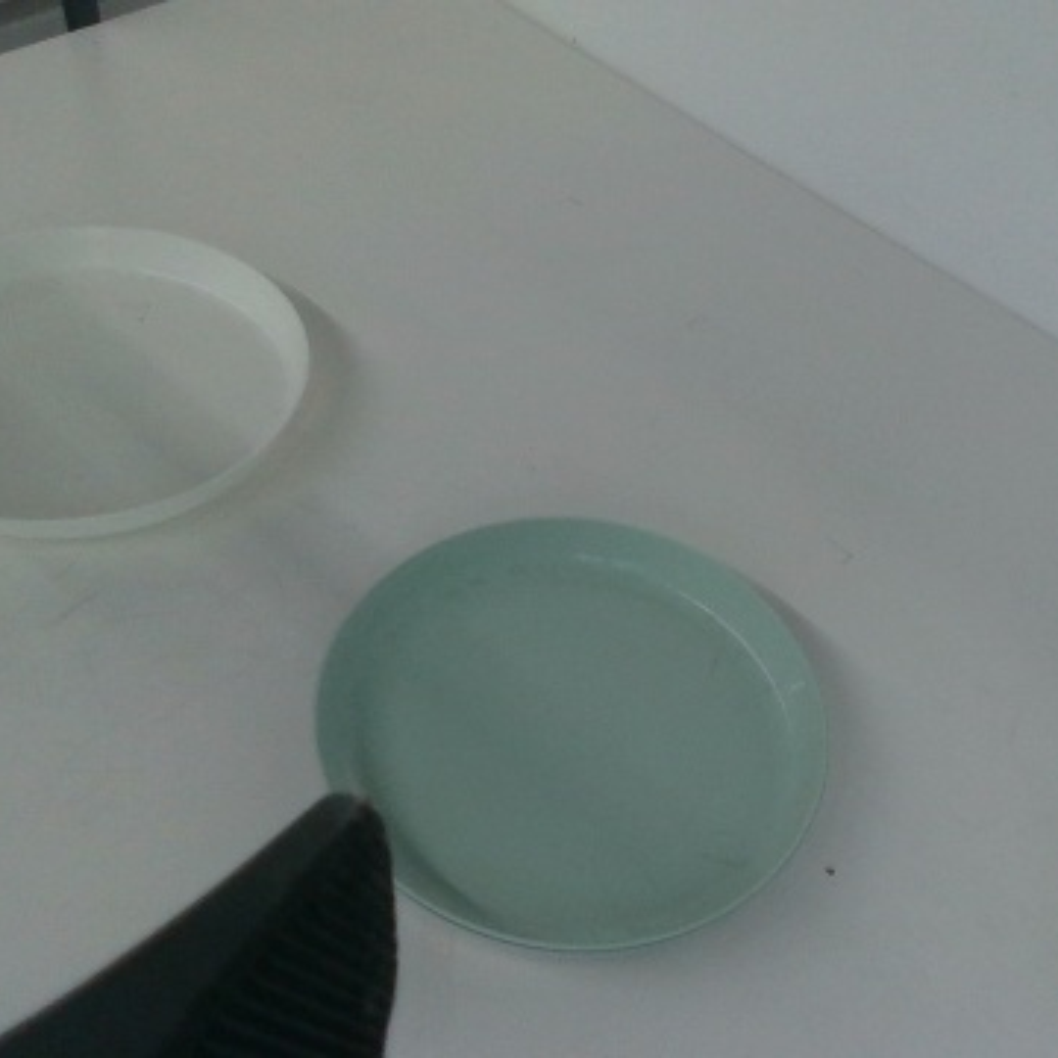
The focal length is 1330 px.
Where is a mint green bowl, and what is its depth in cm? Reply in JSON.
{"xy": [577, 736], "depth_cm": 49.9}
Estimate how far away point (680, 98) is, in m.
0.798
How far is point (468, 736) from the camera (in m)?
0.494
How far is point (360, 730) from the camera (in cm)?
48.6
